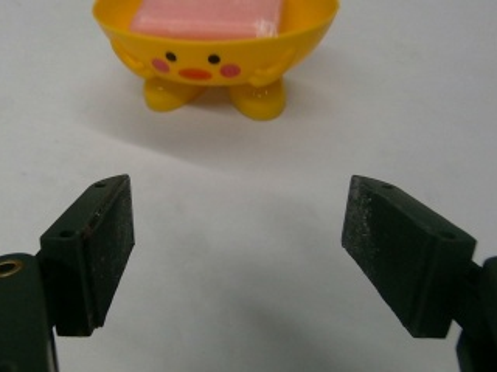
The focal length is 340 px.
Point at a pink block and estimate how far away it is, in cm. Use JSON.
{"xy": [205, 17], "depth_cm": 16.7}
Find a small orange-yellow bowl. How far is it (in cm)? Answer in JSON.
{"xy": [216, 47], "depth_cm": 15.0}
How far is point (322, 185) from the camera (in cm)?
17.3
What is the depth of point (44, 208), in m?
0.180
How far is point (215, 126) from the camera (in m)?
0.203
